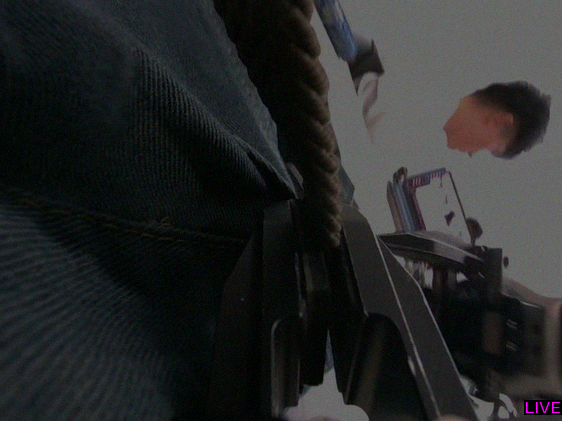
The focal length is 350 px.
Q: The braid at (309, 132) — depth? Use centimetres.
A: Around 6.5cm.
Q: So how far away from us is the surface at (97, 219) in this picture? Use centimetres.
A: Around 7.2cm.
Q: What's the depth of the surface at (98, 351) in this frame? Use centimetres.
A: Around 6.4cm.
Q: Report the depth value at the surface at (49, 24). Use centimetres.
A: Around 5.7cm.
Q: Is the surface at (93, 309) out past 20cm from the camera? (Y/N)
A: N.
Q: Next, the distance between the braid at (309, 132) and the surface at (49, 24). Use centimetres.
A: Around 4.8cm.
